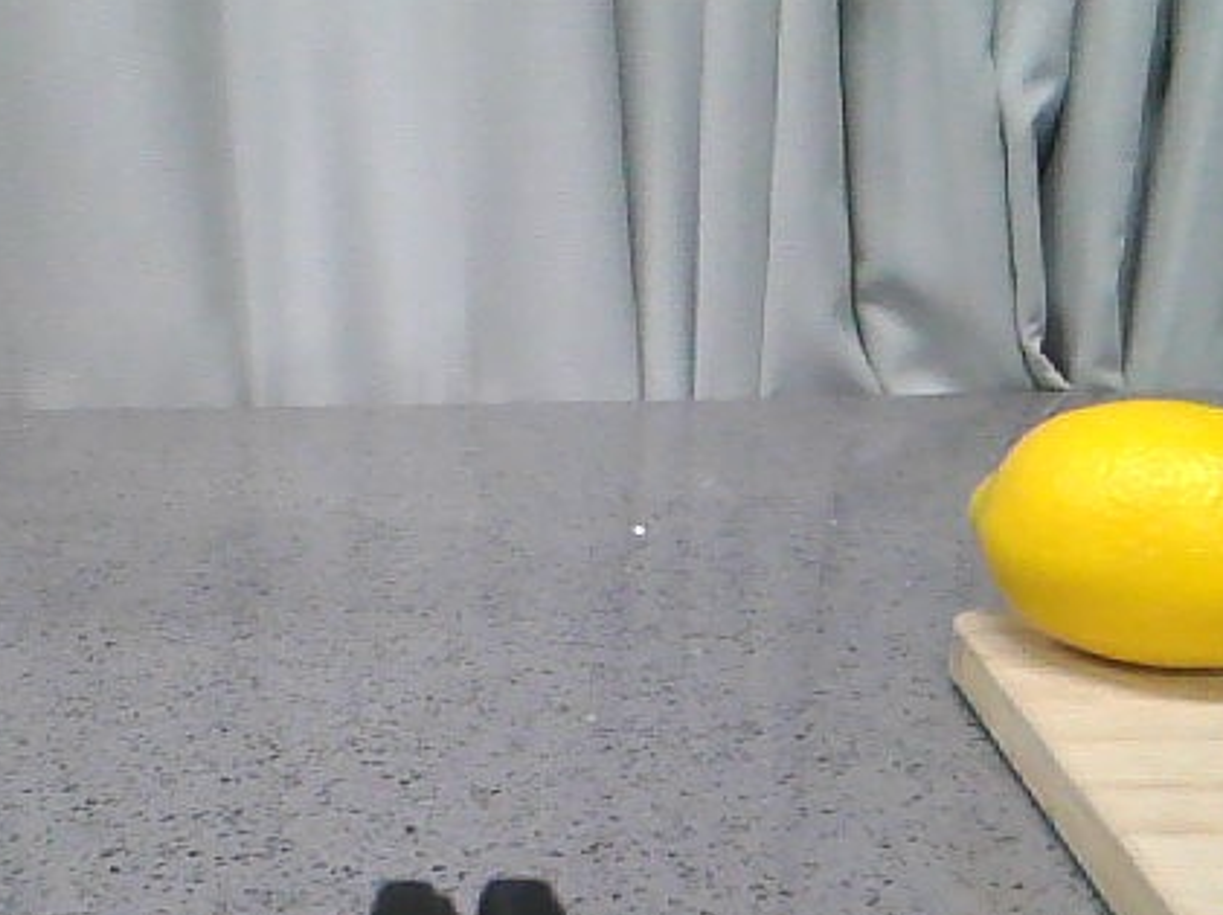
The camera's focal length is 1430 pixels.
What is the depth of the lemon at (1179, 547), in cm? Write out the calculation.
Actual span ~ 6.3 cm
Opposite edges: (1179, 402), (1179, 669)
Apparent span = 669 - 402 = 267 px
Distance from the camera = focal length * actual span / apparent span = 1430 * 6.3 / 267 = 33.7 cm
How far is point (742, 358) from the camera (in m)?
0.692
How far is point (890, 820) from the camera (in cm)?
32.5
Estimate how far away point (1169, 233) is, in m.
0.665
